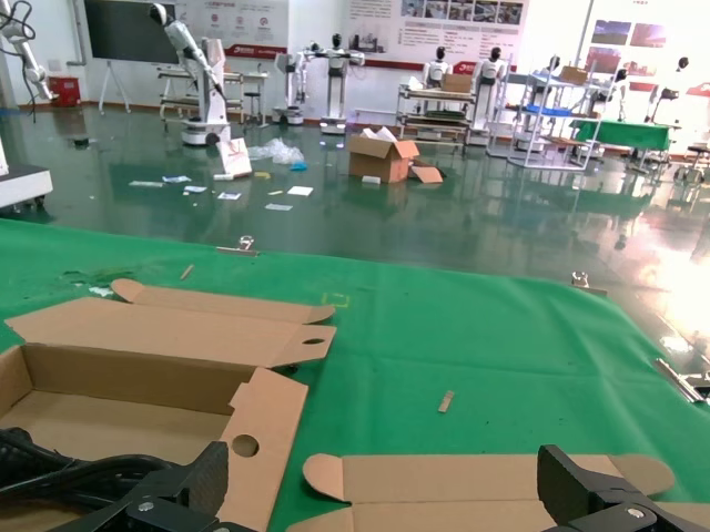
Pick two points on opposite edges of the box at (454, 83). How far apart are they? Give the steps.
Physical size ≈ 35.0 cm
Edge pixels: (442, 83), (472, 83)
Size in the image = 472 - 442 = 30 px
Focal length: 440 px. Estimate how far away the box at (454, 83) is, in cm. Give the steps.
Depth = focal length * physical size / size in the image = 440 * 35.0 / 30 = 513.3 cm
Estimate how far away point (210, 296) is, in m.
0.60
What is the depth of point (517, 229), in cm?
317.9
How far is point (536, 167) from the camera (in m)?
4.70
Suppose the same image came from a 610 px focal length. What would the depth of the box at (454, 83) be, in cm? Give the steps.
Depth = focal length * physical size / size in the image = 610 * 35.0 / 30 = 711.7 cm
